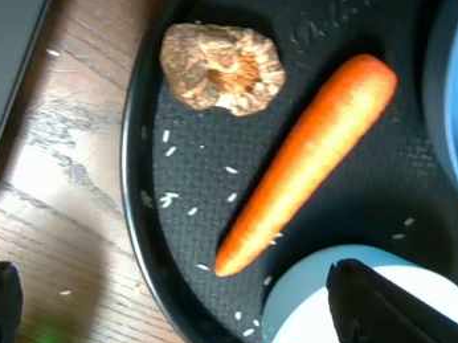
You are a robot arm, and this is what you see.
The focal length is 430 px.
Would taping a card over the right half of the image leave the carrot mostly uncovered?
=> no
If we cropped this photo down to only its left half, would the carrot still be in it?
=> no
